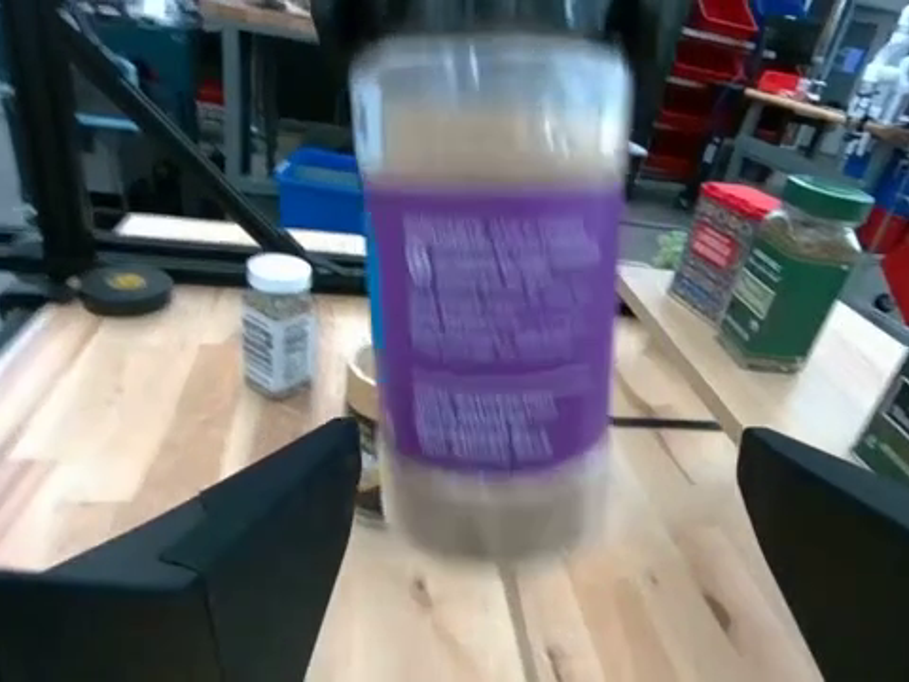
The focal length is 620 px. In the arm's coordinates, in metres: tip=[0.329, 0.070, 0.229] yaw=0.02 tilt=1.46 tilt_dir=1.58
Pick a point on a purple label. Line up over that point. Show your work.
Purple label: at (499, 256)
Spot straight below the gripper: (554, 448)
Offset right in the picture ~ -0.014 m
Offset up in the picture ~ 0.000 m
Picture right, in the arm's axes = (cos(yaw), sin(yaw)) = (cos(0.02), sin(0.02)) = (1.000, 0.020)
Picture up, in the arm's axes = (-sin(yaw), cos(yaw)) = (-0.020, 1.000)
Move = offset right * picture right + offset up * picture up = -0.014 * (1.000, 0.020) + 0.000 * (-0.020, 1.000) = (-0.014, 0.000) m
Target = tip + move = (0.329, 0.070) + (-0.014, 0.000) = (0.315, 0.070) m
Distance to move = sqrt((-0.014)**2 + 0.000**2) = 0.014 m
Lined up to begin with (within 0.02 m)? 0.014 < 0.02, so yes
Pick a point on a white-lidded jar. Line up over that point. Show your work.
White-lidded jar: at (489, 110)
Spot straight below the gripper: (554, 448)
Offset right in the picture ~ -0.018 m
Offset up in the picture ~ 0.005 m
Picture right, in the arm's axes = (cos(yaw), sin(yaw)) = (cos(0.02), sin(0.02)) = (1.000, 0.020)
Picture up, in the arm's axes = (-sin(yaw), cos(yaw)) = (-0.020, 1.000)
Move = offset right * picture right + offset up * picture up = -0.018 * (1.000, 0.020) + 0.005 * (-0.020, 1.000) = (-0.018, 0.005) m
Target = tip + move = (0.329, 0.070) + (-0.018, 0.005) = (0.311, 0.075) m
Distance to move = sqrt((-0.018)**2 + 0.005**2) = 0.019 m
Lined up to begin with (within 0.02 m)? 0.019 < 0.02, so yes
